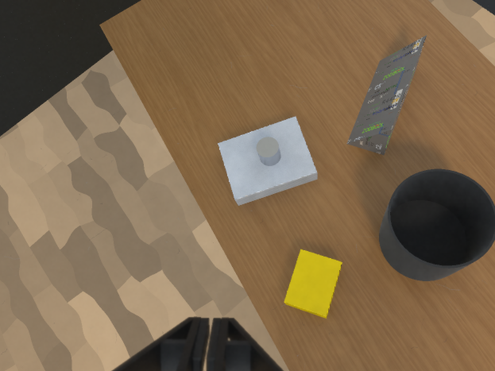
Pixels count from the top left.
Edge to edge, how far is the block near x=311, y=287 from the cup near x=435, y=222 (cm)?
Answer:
4
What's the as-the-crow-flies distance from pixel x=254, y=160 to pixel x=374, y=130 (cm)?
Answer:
13
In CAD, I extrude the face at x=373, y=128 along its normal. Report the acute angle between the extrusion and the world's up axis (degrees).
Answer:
55
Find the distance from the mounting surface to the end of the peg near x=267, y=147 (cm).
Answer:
2
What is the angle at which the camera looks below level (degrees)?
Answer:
68
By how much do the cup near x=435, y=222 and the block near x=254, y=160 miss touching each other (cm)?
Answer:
8
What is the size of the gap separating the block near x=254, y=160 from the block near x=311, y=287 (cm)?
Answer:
7
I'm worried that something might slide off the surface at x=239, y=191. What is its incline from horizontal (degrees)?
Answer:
0
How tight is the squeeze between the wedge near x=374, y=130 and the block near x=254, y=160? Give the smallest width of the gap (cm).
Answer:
4
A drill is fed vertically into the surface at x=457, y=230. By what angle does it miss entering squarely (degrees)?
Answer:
0
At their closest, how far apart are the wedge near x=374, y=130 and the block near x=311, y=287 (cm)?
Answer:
13
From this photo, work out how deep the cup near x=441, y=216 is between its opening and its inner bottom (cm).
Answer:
8
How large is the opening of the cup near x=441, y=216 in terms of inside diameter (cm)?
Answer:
8
